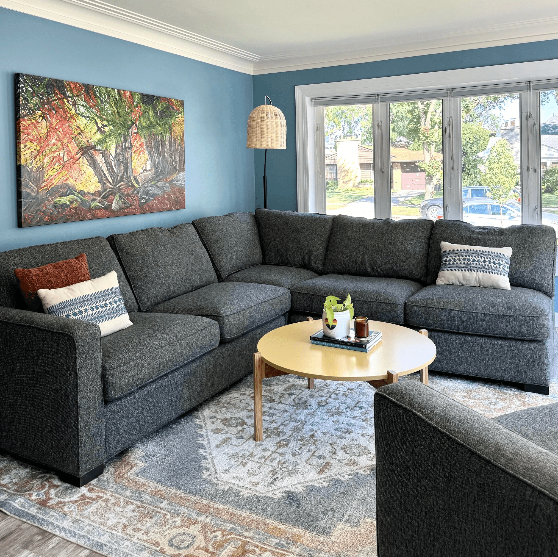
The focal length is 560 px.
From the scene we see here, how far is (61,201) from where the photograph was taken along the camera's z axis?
3.46 m

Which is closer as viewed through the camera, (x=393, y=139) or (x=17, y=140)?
(x=17, y=140)

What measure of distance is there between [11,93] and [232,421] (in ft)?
7.18

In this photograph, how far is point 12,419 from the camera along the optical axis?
248 cm

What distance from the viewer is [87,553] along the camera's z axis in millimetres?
1937

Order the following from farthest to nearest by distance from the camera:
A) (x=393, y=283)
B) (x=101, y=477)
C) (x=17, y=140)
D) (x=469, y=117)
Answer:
(x=469, y=117), (x=393, y=283), (x=17, y=140), (x=101, y=477)

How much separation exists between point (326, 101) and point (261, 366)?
10.5 feet

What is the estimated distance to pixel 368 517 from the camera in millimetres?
2108

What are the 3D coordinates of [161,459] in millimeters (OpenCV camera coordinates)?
(-535, 827, 2567)

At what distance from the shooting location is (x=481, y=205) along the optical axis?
4685mm

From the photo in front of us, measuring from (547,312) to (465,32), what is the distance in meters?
2.36

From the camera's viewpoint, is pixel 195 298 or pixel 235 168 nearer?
pixel 195 298

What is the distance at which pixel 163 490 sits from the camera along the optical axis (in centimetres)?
231

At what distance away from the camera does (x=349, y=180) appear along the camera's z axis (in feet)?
17.1

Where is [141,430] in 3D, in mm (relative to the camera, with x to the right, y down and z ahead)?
(-648, 715, 2652)

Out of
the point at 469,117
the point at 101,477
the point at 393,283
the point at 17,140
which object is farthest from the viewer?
the point at 469,117

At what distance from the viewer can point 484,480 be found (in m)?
1.02

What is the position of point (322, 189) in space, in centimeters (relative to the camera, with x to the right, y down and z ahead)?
(42, -85, 537)

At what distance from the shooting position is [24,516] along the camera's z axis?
7.05 ft

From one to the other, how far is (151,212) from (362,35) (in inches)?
84.7

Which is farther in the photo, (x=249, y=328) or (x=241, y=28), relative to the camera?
(x=241, y=28)

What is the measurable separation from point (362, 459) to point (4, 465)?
161cm

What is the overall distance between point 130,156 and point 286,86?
1937 mm
